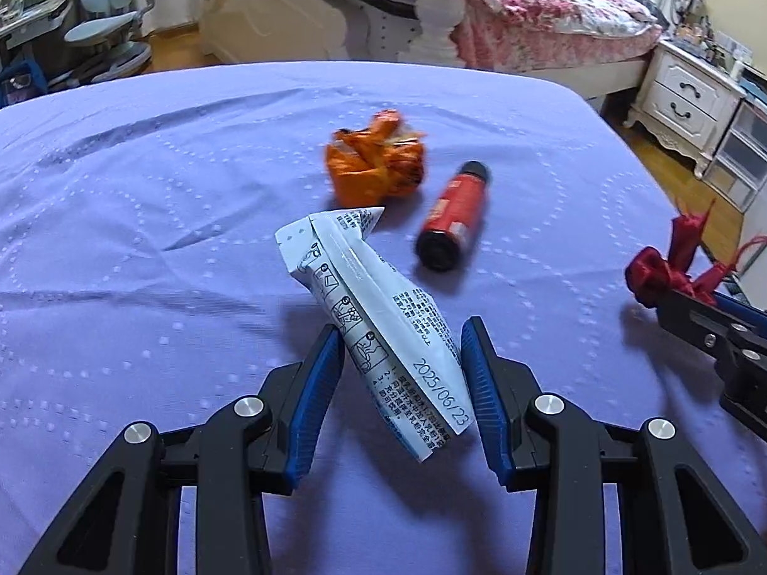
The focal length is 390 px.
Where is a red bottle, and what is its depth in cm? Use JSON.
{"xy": [455, 215], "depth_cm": 17.0}
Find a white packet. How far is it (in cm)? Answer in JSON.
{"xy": [378, 319], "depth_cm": 10.6}
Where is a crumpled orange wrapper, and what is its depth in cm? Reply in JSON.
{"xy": [375, 161], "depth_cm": 18.7}
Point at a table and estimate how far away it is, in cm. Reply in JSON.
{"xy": [82, 256], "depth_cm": 15.1}
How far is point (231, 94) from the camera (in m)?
0.277
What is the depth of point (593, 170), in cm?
25.0
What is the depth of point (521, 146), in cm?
26.0
